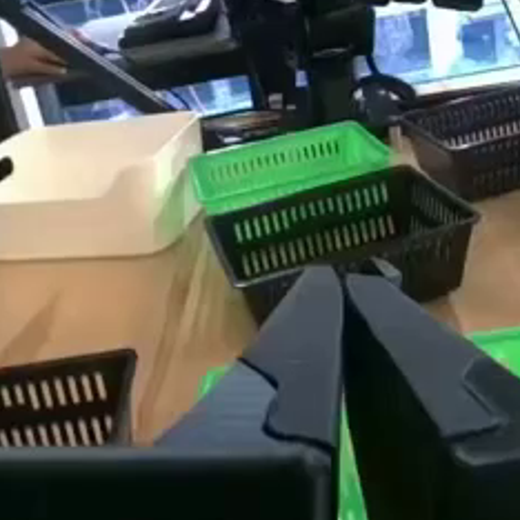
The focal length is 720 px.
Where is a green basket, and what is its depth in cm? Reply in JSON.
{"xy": [267, 163], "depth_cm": 63.1}
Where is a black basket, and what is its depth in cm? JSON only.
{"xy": [381, 214], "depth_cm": 53.8}
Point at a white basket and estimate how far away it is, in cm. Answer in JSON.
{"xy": [94, 201], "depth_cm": 57.8}
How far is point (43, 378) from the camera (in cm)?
35.8
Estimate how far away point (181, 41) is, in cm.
114.1
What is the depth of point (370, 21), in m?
0.72
